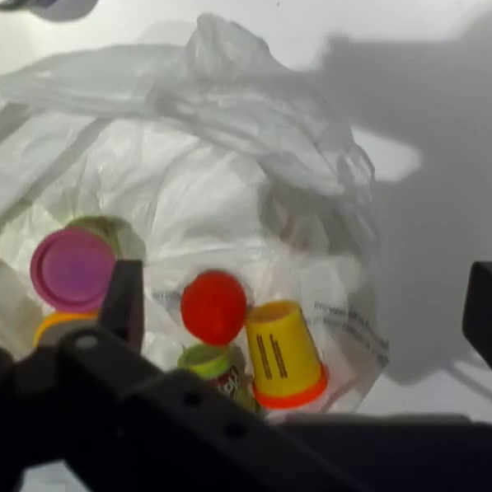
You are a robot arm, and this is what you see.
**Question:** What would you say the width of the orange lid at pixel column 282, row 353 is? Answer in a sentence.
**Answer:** My estimate is 4.3cm.

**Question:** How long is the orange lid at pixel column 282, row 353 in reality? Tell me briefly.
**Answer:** Somewhere around 6.9cm.

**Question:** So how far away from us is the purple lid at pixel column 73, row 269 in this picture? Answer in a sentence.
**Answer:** I'd say 35.6cm.

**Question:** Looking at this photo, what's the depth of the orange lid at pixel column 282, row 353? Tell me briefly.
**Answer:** Roughly 38.6cm.

